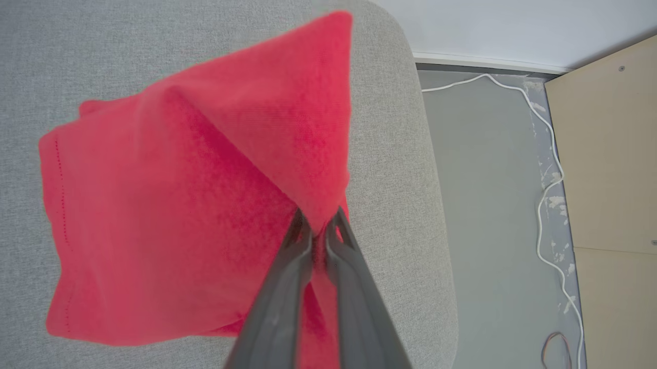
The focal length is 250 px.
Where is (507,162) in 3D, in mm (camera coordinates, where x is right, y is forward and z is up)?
(594, 825, 73)

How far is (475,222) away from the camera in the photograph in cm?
77.8

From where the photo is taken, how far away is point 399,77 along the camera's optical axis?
31.1 cm

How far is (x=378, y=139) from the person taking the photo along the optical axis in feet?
0.923

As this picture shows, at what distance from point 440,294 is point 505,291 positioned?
2.213 feet

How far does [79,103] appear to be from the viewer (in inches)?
7.48

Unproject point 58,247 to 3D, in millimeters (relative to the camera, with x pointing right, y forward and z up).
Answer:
(-193, 172, -46)

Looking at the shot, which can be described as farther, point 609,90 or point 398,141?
point 609,90

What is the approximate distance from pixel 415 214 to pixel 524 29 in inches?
22.68

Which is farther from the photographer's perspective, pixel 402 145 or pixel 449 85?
pixel 449 85

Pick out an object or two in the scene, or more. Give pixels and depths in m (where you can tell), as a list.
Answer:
- folded red cloth garment [180, 205]
- floor [493, 205]: 0.801 m

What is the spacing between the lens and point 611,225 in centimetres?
73.5

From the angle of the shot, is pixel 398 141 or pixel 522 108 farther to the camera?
pixel 522 108

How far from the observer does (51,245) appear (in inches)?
6.77

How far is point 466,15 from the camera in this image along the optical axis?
480 millimetres

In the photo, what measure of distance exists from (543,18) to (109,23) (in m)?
0.741

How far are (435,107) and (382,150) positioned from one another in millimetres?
630

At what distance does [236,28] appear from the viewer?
0.245 m
